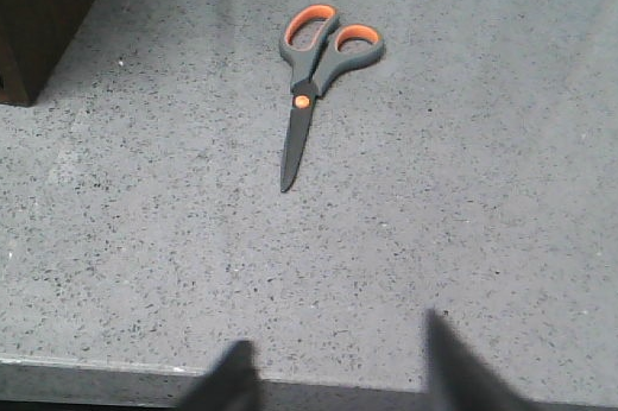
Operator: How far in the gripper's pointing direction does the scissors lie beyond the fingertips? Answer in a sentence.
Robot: Only counting the approach direction, the scissors are forward of the fingertip plane by 35.5 centimetres.
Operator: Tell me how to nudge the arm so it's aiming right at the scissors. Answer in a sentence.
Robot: The sideways and vertical offset from the gripper's axis to the scissors is 2.0 centimetres to the left and 2.6 centimetres up.
